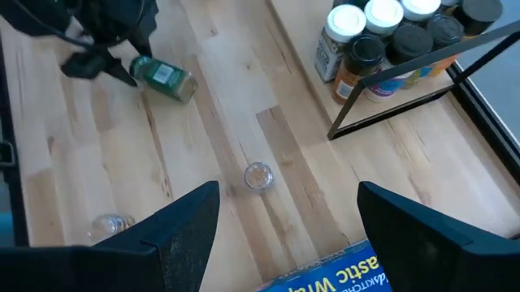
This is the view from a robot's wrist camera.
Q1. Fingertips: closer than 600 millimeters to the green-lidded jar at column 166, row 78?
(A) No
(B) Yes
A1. B

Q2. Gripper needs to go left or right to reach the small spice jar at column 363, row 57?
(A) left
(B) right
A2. B

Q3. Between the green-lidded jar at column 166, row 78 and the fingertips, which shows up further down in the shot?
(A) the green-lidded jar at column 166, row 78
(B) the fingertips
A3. B

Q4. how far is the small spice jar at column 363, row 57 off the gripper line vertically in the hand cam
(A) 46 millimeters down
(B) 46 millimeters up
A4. B

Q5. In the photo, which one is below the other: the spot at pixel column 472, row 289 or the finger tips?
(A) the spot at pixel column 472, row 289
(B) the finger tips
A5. A

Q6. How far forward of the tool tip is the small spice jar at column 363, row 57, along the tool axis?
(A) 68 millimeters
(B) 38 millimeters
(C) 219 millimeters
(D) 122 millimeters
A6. C

